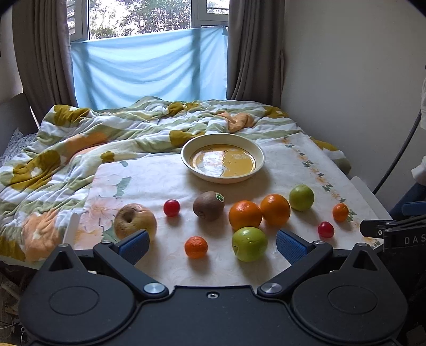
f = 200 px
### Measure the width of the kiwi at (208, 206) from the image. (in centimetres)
5.2 cm

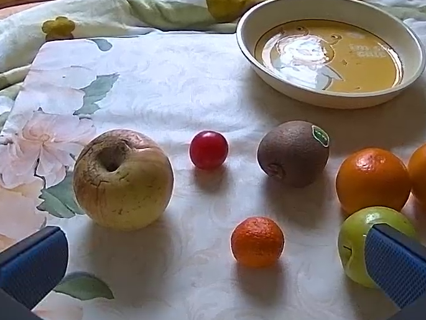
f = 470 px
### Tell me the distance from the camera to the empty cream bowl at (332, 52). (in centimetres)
48.6 cm

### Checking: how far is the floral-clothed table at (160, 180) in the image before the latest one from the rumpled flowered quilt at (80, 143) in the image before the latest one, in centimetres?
68.3 cm

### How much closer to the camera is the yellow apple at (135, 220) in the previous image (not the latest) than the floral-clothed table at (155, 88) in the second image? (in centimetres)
17.9 cm

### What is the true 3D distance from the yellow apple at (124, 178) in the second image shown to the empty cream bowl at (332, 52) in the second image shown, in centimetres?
28.9 cm

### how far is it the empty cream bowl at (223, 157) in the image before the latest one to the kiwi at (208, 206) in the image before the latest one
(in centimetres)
19.3 cm

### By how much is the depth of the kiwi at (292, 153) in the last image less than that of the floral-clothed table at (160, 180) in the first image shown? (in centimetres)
9.1 cm

